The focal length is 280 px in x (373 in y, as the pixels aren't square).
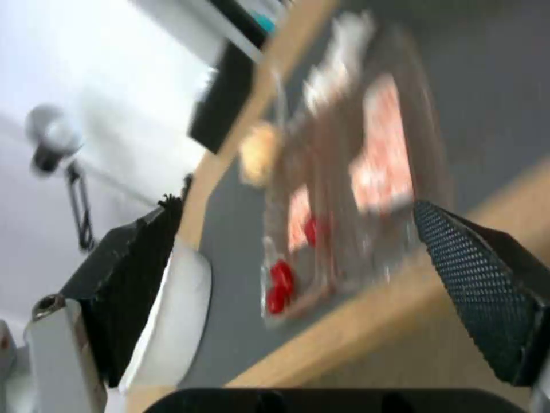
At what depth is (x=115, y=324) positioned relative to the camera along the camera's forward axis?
7.8 centimetres

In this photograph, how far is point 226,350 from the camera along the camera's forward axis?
1.381ft

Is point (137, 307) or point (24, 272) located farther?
point (24, 272)

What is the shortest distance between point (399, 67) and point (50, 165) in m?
0.891

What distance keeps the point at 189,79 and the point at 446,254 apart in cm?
86.1

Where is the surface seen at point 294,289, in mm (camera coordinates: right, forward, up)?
(21, 318, -75)

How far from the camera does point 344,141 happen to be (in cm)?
33.1

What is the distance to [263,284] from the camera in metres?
0.390

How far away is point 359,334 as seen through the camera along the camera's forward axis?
241mm

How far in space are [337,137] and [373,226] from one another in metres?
0.116

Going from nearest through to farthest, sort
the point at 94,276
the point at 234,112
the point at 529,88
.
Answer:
the point at 94,276 → the point at 529,88 → the point at 234,112

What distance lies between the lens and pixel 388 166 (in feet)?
0.851

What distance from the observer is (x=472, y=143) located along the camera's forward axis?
0.209 metres

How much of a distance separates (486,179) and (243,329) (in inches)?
12.48

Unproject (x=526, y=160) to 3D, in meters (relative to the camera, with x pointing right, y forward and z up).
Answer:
(0.162, 0.179, 0.020)

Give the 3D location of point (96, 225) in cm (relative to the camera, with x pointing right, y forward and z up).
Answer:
(-72.1, 111.5, -7.2)

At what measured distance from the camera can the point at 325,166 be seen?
0.348 m

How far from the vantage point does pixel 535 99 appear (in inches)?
7.28

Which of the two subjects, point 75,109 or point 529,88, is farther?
point 75,109

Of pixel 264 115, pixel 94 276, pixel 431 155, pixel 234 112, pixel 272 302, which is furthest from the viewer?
pixel 234 112

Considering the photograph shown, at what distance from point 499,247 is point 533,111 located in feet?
0.504

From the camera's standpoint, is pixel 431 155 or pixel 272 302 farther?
pixel 272 302

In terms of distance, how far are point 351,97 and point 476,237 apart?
0.930ft
